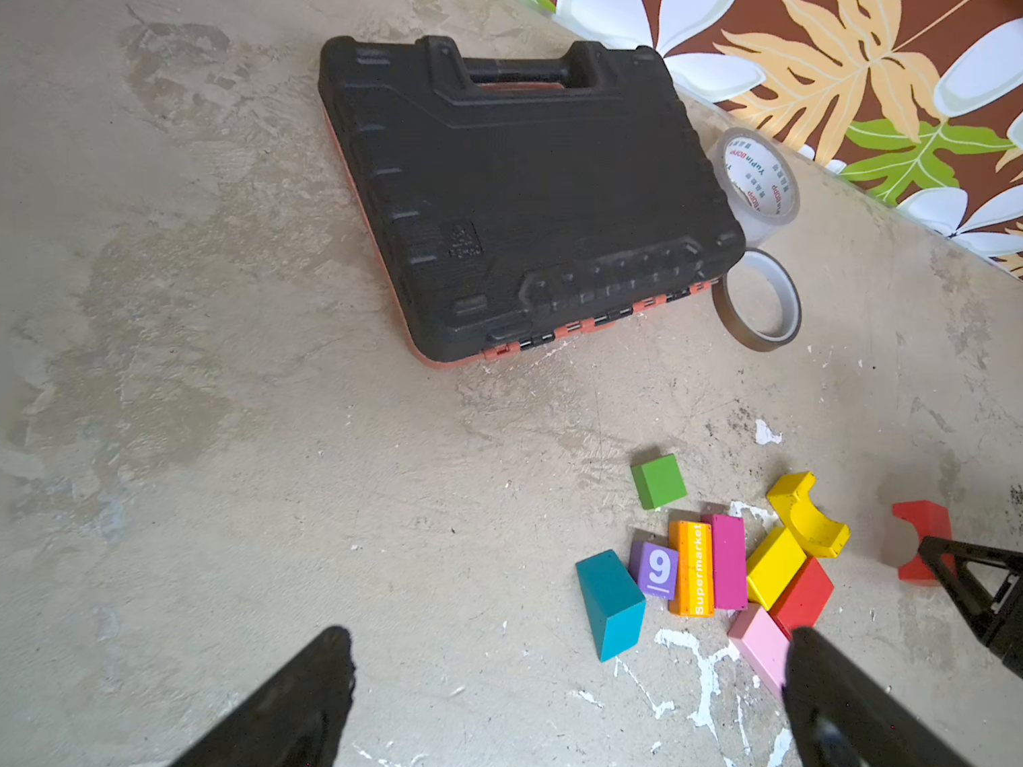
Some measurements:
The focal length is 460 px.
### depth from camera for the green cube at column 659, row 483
The depth is 323 millimetres.

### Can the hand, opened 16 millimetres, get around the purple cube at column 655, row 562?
No.

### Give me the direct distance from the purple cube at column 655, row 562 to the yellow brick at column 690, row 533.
Estimated: 36 millimetres.

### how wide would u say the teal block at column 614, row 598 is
Something like 36 millimetres.

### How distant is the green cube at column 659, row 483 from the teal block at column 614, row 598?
I'd say 81 millimetres.

